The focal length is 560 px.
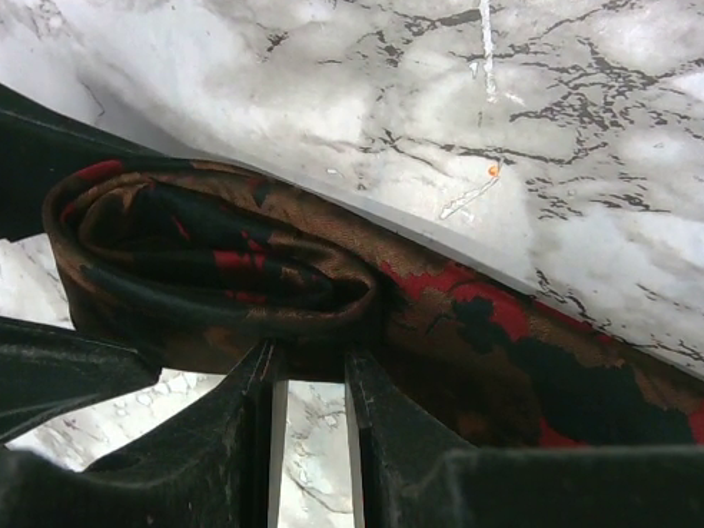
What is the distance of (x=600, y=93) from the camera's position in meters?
0.108

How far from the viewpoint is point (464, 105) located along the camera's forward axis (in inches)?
4.86

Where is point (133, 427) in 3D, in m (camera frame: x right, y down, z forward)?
(-0.099, 0.074, 0.249)

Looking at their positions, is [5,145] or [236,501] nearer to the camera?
[236,501]

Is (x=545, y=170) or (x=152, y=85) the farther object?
(x=152, y=85)

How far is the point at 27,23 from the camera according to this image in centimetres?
20.5

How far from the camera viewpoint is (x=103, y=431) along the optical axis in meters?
0.269

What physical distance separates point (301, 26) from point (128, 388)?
98mm

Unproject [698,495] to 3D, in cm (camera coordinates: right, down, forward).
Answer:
(1.9, 1.3, 3.1)

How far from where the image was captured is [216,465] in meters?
0.076

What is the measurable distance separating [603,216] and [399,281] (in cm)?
4.5

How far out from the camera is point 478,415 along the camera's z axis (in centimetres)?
13.3

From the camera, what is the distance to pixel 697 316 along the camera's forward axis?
109 mm

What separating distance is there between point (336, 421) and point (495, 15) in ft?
0.393

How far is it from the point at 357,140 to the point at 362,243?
2.6 centimetres

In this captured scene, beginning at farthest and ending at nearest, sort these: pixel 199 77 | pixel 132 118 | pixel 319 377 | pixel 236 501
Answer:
pixel 132 118 → pixel 199 77 → pixel 319 377 → pixel 236 501

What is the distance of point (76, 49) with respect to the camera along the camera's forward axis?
194 millimetres

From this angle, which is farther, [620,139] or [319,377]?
[319,377]

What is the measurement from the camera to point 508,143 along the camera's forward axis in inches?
4.73

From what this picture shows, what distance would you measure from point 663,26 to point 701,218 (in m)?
0.035

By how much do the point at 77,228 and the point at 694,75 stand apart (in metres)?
0.139

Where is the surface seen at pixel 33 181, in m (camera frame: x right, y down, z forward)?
(-0.094, -0.024, 0.162)

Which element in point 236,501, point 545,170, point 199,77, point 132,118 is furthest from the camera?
point 132,118
